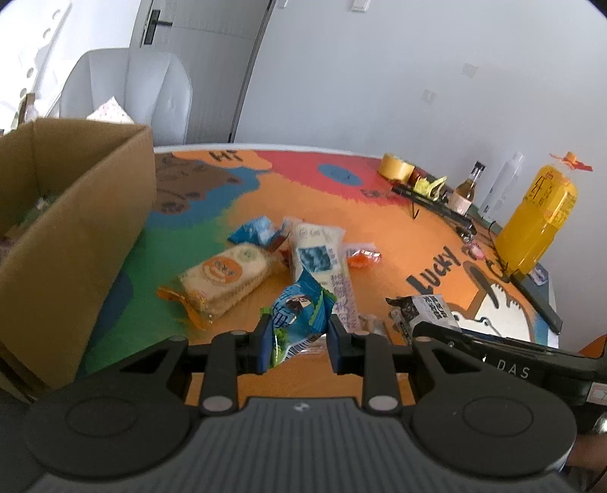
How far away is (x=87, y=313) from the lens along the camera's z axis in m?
0.127

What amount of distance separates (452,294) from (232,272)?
28.3 centimetres

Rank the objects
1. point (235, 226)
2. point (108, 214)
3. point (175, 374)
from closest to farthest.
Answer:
point (175, 374), point (108, 214), point (235, 226)

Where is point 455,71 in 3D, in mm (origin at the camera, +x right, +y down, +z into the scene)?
(561, -662, 749)

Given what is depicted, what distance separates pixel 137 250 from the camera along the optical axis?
8.94 inches

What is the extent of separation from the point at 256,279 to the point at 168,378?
0.513 ft

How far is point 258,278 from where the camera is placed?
0.732ft

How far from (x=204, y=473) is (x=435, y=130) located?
1105 millimetres

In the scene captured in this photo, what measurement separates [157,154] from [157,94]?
618 millimetres

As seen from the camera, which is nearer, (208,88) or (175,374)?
(175,374)

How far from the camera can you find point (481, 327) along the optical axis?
295 millimetres

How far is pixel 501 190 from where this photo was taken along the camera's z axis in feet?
2.143

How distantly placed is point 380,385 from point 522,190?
0.961 m

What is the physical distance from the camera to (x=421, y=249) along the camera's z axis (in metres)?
0.398

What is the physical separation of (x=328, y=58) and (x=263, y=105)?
61.5 cm

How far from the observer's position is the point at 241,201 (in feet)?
1.133

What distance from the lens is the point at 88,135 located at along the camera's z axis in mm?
184

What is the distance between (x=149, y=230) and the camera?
0.825ft

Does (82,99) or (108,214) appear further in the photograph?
(82,99)

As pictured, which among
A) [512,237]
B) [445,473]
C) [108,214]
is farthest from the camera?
[512,237]

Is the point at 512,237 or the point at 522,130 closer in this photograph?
the point at 512,237

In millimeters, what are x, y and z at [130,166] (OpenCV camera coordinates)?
(-120, -62, 167)

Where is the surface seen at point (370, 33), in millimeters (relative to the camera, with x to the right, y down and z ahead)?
(317, -993, 955)
